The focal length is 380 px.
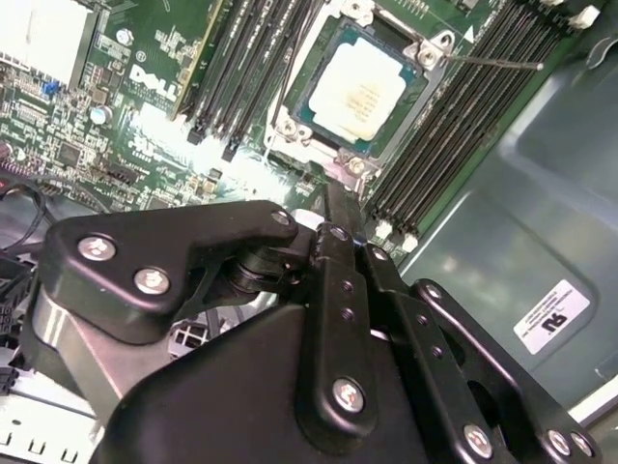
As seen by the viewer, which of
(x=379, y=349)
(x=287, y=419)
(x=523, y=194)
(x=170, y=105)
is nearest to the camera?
(x=287, y=419)

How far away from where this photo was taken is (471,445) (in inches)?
2.56

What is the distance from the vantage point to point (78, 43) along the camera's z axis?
0.195m

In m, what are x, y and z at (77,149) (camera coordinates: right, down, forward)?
(-0.138, -0.048, 0.228)

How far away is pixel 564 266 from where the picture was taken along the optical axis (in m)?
0.159

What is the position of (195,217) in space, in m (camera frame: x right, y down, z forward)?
(-0.028, -0.003, 0.096)

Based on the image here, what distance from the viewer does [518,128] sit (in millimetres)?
226

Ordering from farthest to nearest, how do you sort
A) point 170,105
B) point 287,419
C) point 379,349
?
point 170,105 > point 379,349 > point 287,419

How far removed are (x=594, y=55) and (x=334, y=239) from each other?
18.2cm

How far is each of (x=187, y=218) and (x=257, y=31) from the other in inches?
5.78

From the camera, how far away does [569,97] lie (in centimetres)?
20.2

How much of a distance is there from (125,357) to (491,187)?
8.45 inches

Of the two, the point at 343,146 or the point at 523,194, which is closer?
the point at 523,194

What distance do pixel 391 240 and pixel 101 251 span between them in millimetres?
196

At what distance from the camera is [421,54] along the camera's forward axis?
0.204 metres

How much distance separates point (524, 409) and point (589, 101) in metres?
0.172

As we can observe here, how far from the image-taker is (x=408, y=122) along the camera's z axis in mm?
225

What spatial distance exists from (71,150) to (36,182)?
3.1cm

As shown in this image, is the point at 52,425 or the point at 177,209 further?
the point at 52,425

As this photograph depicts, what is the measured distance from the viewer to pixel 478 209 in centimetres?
22.5

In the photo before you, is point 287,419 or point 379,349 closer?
point 287,419

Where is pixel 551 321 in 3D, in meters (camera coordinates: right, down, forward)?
(0.099, 0.037, 0.153)

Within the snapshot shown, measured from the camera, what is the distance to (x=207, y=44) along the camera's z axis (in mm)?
179
